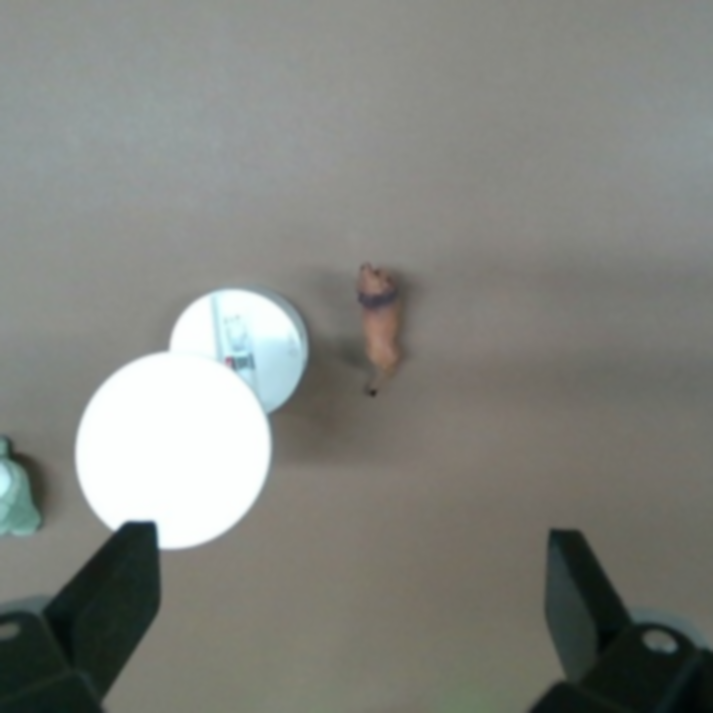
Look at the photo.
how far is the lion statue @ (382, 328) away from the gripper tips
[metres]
about 0.389 m

